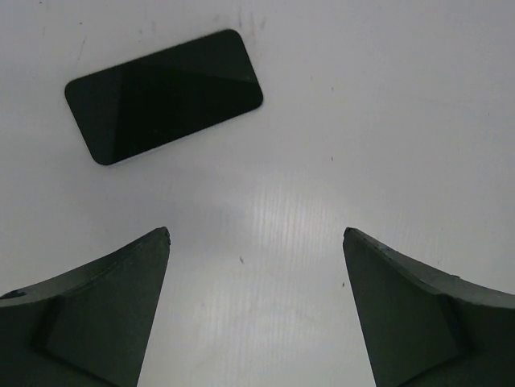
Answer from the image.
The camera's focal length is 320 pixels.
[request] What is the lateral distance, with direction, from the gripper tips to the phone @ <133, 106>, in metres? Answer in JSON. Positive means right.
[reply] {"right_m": -0.098}
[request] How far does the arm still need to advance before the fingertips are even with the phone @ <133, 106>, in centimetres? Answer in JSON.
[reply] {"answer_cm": 13.1}
